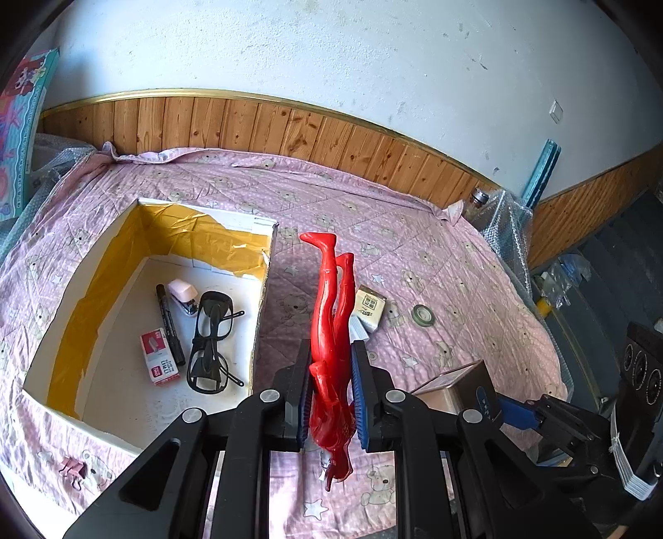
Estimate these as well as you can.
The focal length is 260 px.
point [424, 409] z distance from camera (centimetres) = 7.2
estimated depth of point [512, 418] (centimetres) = 12.9
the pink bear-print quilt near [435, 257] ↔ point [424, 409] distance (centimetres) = 65.3
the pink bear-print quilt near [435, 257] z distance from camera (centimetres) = 66.2
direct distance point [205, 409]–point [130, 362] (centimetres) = 12.0
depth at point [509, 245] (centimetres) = 85.8
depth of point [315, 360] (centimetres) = 10.3
